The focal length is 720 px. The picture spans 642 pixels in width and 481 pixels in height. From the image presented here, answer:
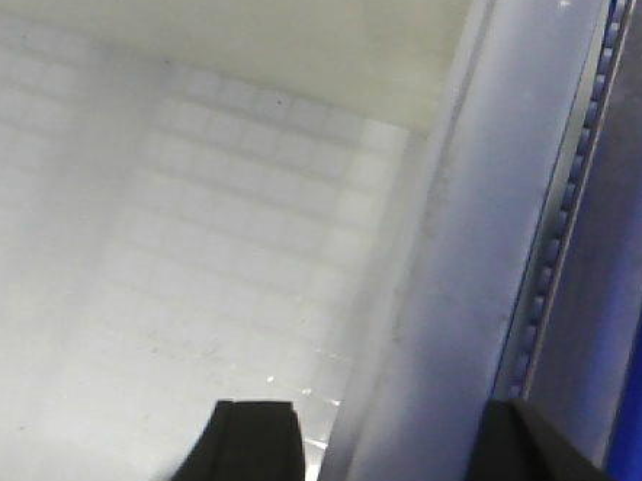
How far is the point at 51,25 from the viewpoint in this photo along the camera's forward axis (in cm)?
37.9

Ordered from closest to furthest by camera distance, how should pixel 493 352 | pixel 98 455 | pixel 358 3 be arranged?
pixel 493 352
pixel 358 3
pixel 98 455

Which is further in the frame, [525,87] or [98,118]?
[98,118]

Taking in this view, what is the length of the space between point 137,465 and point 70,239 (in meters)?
0.11

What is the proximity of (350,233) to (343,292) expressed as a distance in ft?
0.09

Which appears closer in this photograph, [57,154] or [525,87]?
[525,87]

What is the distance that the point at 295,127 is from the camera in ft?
1.13

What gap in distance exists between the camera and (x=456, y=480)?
0.327ft

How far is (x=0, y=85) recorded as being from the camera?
38.1 cm

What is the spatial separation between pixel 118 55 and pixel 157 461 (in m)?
0.20

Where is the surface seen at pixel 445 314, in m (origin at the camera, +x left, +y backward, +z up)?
(-0.018, -0.106, -0.011)

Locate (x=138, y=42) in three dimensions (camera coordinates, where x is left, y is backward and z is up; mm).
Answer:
(85, -350, 93)

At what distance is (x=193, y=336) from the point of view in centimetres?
33.0

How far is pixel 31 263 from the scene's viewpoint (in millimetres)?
352

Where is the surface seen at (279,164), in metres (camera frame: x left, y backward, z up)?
(0.019, -0.342, 0.036)

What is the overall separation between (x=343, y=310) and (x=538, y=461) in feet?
0.74

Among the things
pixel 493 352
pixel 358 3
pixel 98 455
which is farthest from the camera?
pixel 98 455

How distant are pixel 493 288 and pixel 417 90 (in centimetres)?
19.4

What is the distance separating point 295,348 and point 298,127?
10.4 centimetres

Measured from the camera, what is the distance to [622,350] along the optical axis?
9.72 inches

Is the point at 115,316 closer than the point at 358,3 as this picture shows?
No

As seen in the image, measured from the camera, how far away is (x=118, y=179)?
1.161ft

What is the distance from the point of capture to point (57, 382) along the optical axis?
0.34 meters
